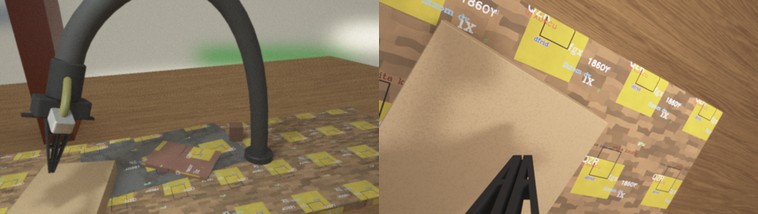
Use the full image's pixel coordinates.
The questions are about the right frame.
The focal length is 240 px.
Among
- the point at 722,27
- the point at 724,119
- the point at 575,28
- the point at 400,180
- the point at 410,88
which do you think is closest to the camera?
the point at 410,88

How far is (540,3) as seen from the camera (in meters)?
0.978

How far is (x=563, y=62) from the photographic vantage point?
0.960 feet

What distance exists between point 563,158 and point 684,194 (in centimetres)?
185.5

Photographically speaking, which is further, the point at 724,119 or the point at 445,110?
the point at 724,119

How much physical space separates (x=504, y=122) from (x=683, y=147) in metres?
0.337

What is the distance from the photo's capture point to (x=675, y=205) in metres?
1.806

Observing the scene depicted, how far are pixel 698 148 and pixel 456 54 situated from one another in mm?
435

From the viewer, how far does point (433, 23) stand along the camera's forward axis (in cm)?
23.0

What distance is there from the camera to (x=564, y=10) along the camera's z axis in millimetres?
1024

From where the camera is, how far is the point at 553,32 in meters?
0.276

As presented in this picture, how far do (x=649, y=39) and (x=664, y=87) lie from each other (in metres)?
0.961

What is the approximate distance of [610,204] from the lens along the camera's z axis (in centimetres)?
40.8

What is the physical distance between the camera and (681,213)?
187.3 centimetres

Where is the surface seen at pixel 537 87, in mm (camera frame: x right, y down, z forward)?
(-31, -19, 241)

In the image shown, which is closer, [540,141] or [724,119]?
[540,141]

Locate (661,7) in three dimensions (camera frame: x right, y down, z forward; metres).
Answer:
(0.465, -0.498, 1.194)
